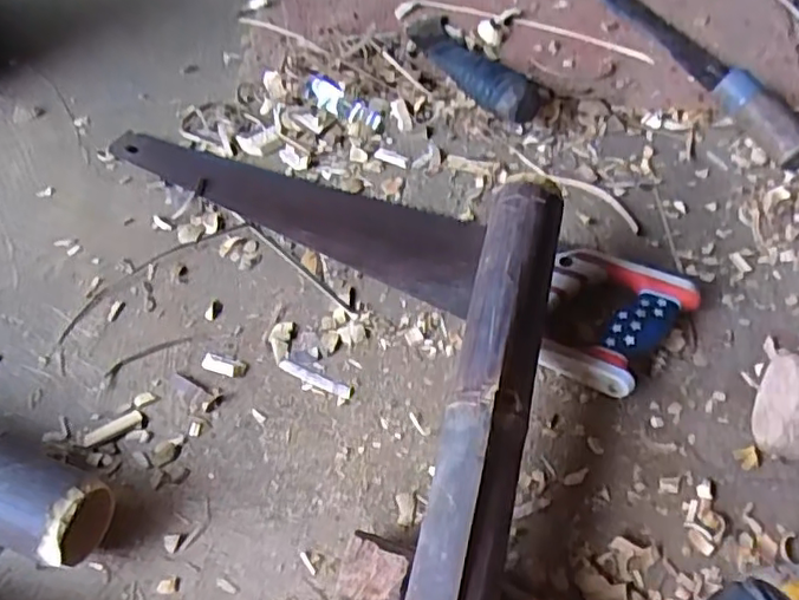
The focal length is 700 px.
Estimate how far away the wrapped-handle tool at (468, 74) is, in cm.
70.0
